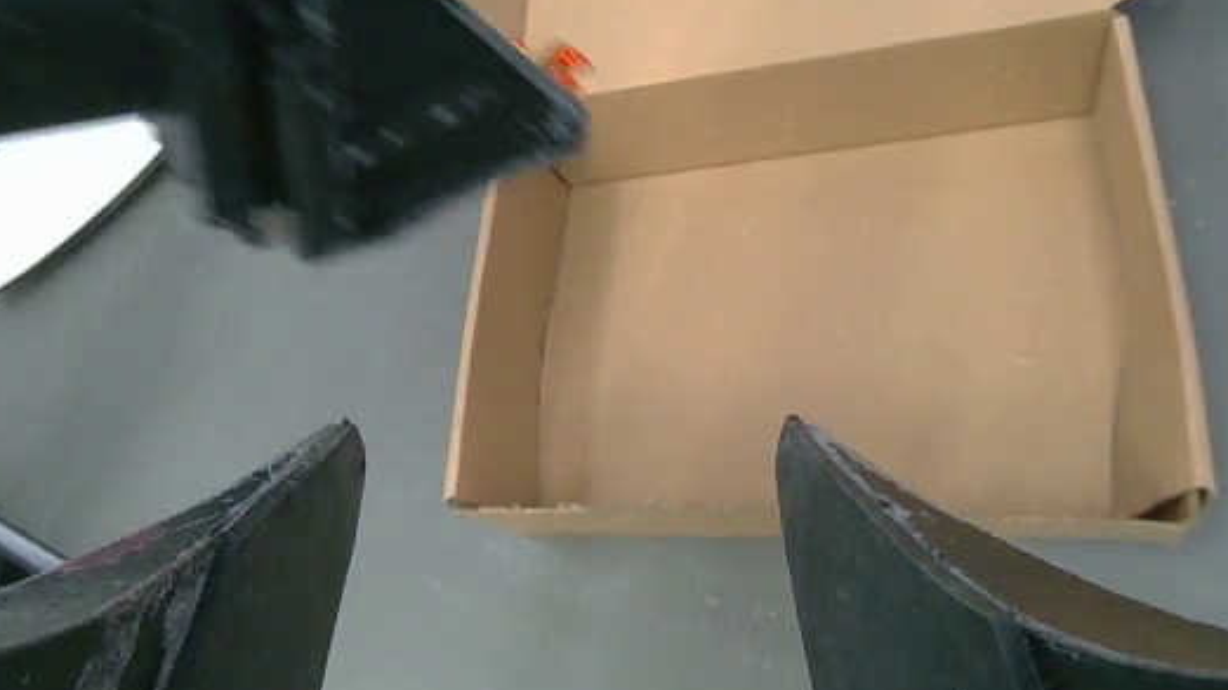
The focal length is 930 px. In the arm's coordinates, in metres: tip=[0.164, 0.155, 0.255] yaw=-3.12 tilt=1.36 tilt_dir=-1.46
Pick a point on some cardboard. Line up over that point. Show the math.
Cardboard: at (861, 203)
Where the gripper would land: (828, 639)
Gap right in the picture ≈ 0.037 m
Gap up in the picture ≈ 0.184 m
Picture right, in the arm's axes = (cos(yaw), sin(yaw)) = (cos(-3.12), sin(-3.12)) = (-1.000, -0.022)
Picture up, in the arm's axes = (-sin(yaw), cos(yaw)) = (0.022, -1.000)
Move = gap right * picture right + gap up * picture up = 0.037 * (-1.000, -0.022) + 0.184 * (0.022, -1.000) = (-0.033, -0.185) m
Target = tip + move = (0.164, 0.155) + (-0.033, -0.185) = (0.131, -0.030) m
Distance to move = sqrt((-0.033)^2 + (-0.185)^2) = 0.188 m
Already lined up (within 0.02 m)? 0.188 >= 0.02, so no
